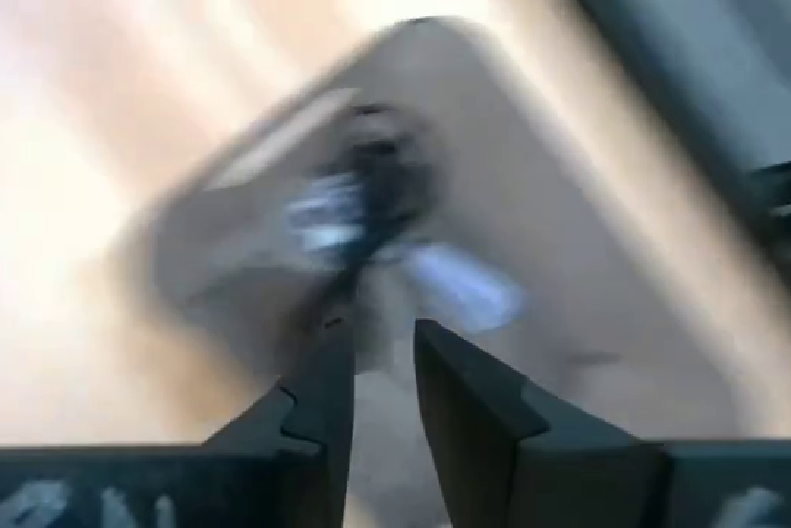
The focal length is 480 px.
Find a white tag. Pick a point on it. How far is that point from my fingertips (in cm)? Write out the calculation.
Where the fingertips would meet: pixel (393, 346), depth ≈ 10.9 cm
White tag: pixel (472, 295), depth ≈ 23.3 cm
Ahead = object depth - fingertip depth = 23.3 - 10.9 = 12.4 cm
Right of the fingertips ≈ 5.1 cm
Down from the fingertips ≈ -0.4 cm
Total distance = √(ahead² + right² + down²) = √(12.4² + 5.1² + (-0.4)²) = 13.4 cm
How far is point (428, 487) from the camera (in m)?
0.23
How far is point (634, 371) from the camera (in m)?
0.24
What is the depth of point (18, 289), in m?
0.21
